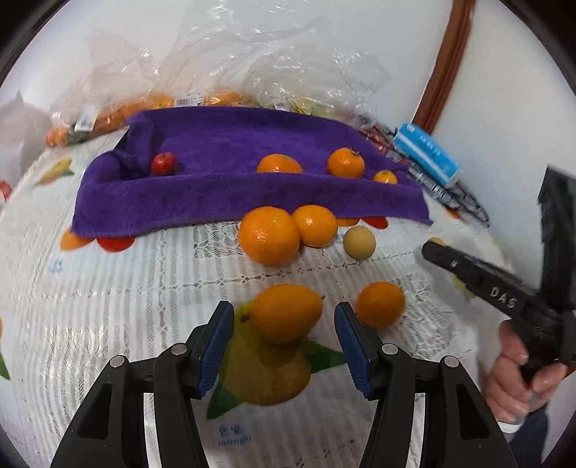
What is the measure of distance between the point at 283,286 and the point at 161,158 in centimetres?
16.5

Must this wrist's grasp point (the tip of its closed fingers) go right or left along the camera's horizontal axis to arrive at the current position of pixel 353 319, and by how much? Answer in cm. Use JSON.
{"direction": "right", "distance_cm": 3.2}

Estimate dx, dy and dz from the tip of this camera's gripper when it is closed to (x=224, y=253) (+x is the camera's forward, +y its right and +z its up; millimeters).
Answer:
(20, -42, 32)

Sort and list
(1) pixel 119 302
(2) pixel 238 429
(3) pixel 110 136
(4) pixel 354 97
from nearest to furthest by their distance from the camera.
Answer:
(2) pixel 238 429 → (1) pixel 119 302 → (3) pixel 110 136 → (4) pixel 354 97

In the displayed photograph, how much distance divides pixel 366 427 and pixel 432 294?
13.5 cm

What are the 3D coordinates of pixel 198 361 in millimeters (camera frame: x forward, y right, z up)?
(67, -30, -39)

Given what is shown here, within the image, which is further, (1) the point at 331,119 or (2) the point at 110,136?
(1) the point at 331,119

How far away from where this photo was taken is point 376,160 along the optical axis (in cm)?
26.8

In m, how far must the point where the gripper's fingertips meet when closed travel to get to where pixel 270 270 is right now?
0.030

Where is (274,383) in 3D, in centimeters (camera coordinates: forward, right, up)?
(9.8, -0.5, -6.9)

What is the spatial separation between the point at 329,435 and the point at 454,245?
0.279 m

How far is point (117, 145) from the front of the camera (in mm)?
156

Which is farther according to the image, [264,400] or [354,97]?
[354,97]

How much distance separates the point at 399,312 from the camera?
0.122 meters

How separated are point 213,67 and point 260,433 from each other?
42.1 centimetres

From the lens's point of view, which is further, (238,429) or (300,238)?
(300,238)

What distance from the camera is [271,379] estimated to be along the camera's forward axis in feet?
0.328

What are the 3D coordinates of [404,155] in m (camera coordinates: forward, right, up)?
(0.356, 0.233, 0.183)

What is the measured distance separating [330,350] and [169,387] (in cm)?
9.3

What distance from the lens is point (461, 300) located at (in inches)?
6.69

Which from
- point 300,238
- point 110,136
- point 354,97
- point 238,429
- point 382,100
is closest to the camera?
point 238,429

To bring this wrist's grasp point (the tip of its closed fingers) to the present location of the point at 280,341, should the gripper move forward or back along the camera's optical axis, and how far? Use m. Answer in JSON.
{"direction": "back", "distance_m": 0.023}

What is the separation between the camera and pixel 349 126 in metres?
0.326

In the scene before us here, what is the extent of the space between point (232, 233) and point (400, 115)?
2.228ft

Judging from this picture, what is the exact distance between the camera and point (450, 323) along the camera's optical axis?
5.79 inches

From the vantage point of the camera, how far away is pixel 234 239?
16.1 cm

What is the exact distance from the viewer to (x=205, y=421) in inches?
3.03
